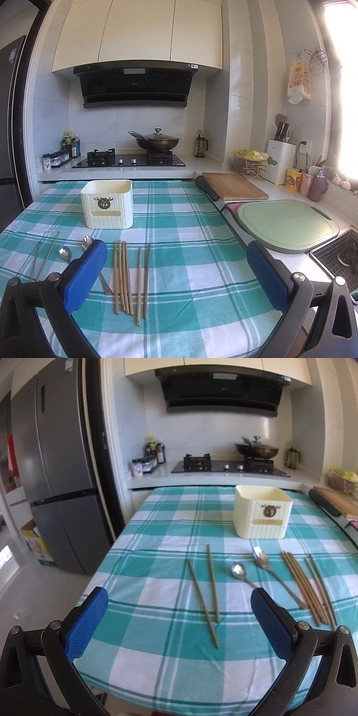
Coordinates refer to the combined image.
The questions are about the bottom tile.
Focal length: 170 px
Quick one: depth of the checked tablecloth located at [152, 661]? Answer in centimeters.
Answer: Estimated at 21.5 cm.
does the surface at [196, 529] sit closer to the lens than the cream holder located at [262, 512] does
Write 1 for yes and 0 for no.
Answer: 0
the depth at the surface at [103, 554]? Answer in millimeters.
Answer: 1172 mm.
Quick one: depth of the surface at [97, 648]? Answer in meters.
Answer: The camera is 0.230 m from the surface at [97, 648].
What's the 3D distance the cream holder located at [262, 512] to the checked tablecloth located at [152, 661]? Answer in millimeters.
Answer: It comes to 423 mm.
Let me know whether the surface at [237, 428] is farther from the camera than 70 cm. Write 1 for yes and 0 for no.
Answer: 1
